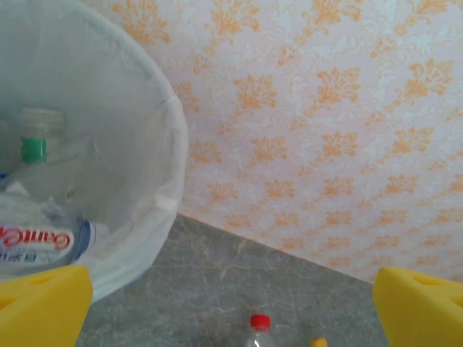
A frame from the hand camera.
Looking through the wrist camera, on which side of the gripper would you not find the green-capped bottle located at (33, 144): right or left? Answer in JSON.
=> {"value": "right"}
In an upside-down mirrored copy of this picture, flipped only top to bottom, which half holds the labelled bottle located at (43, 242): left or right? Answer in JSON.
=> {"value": "left"}
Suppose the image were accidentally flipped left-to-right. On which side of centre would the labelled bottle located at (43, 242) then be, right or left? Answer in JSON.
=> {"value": "right"}
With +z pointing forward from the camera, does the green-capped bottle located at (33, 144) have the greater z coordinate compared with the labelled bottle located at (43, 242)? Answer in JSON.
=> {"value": "yes"}
